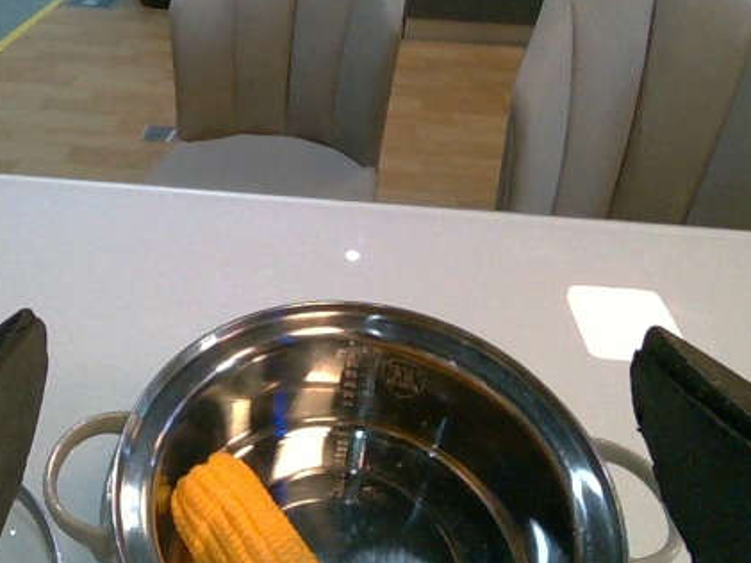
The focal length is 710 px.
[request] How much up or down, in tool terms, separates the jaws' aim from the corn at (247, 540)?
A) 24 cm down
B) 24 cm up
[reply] A)
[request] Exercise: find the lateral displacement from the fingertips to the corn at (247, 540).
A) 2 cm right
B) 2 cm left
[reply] B)
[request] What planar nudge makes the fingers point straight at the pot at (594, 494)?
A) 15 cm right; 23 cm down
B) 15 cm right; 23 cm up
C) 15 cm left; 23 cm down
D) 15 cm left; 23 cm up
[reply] A)
